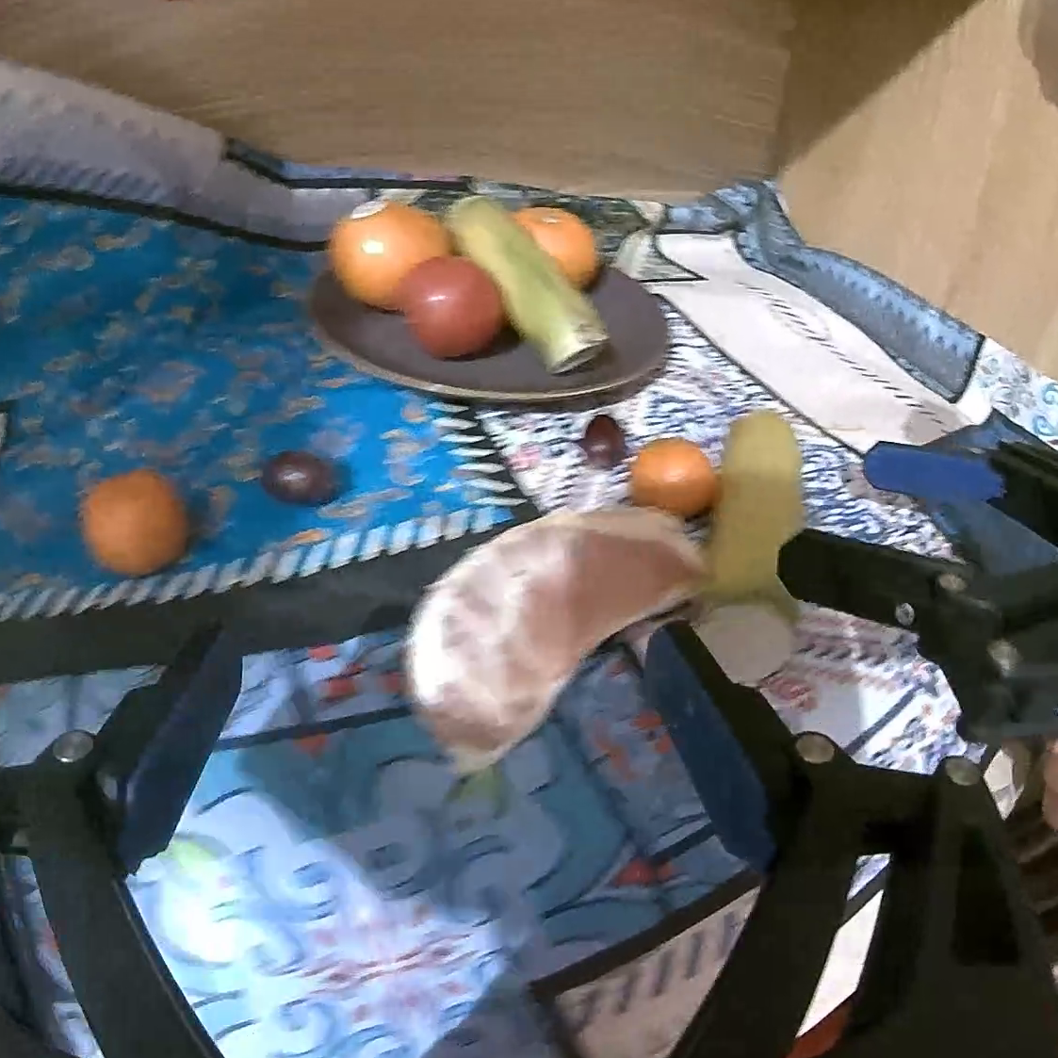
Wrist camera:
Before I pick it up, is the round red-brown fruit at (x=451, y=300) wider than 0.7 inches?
yes
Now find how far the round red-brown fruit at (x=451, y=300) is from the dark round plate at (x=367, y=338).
about 2.1 inches
